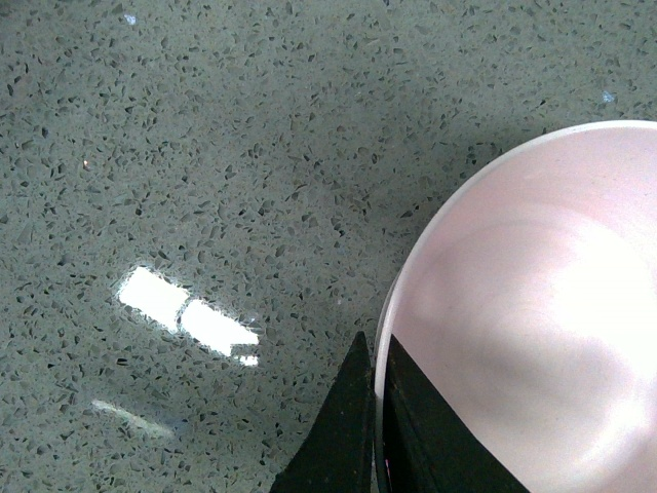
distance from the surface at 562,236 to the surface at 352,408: 9.3 centimetres
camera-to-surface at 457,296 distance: 12.5 centimetres
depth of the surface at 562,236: 12.7 centimetres
